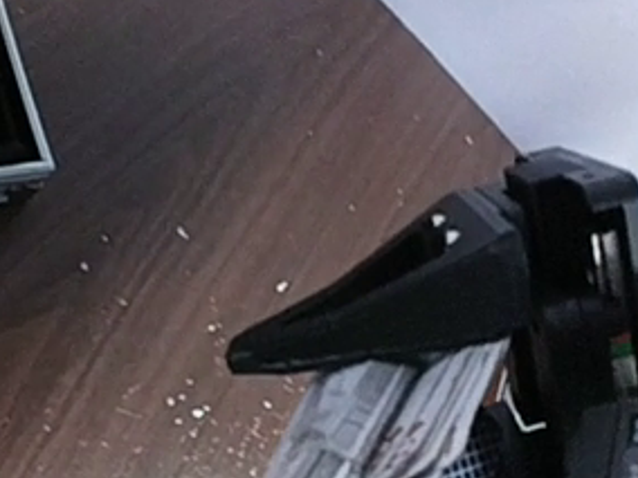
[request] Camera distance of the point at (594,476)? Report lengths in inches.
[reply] 4
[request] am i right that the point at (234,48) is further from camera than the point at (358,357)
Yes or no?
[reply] Yes.
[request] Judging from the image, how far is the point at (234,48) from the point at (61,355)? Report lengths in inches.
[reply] 11
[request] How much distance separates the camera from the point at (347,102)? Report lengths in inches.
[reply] 23
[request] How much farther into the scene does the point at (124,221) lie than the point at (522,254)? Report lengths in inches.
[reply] 9
